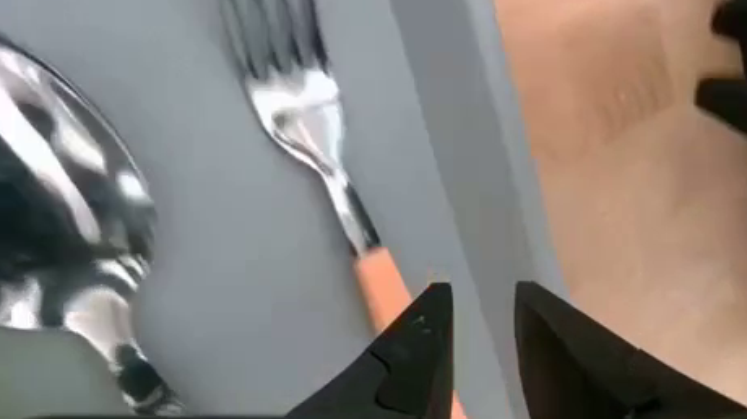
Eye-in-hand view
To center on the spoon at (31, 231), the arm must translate left.
